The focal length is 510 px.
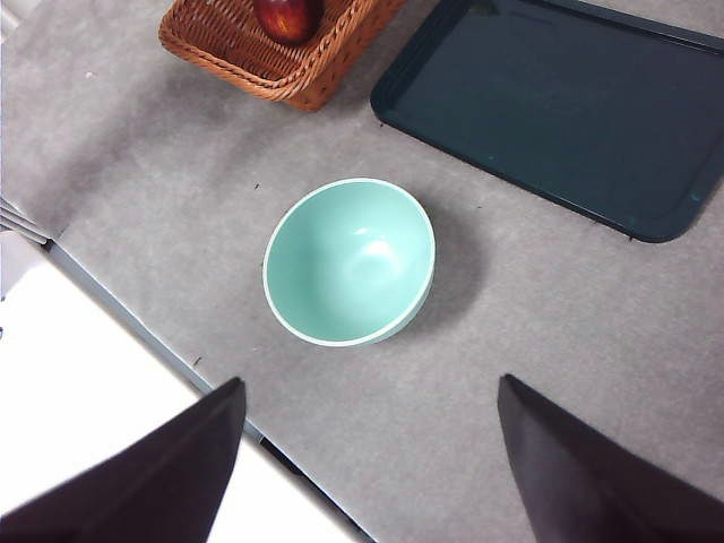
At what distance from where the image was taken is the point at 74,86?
590mm

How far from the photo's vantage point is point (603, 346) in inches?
12.66

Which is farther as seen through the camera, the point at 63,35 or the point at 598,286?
the point at 63,35

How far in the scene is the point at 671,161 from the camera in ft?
1.142

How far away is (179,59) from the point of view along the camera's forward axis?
1.807ft

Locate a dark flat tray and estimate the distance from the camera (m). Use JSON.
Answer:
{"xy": [565, 103], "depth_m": 0.388}

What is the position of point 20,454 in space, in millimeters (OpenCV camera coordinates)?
(-289, 153, 422)

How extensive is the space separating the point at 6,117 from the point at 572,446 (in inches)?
28.97

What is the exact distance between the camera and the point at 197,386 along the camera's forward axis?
40.1 cm

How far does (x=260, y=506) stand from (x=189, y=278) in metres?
0.196

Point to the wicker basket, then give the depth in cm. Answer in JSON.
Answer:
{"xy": [243, 52], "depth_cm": 50.9}

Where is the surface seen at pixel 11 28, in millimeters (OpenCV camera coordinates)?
(-486, -327, 685)

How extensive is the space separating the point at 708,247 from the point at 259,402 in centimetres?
32.1

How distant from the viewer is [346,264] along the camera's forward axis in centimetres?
38.7

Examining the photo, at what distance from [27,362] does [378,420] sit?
33.0 cm

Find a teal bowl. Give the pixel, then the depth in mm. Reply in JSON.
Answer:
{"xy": [350, 260], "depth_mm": 387}

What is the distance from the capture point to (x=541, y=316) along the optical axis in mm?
340

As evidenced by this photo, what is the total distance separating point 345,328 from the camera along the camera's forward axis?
0.357m

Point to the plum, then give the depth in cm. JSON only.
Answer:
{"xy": [286, 18], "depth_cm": 46.6}

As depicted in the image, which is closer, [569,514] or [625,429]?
[569,514]
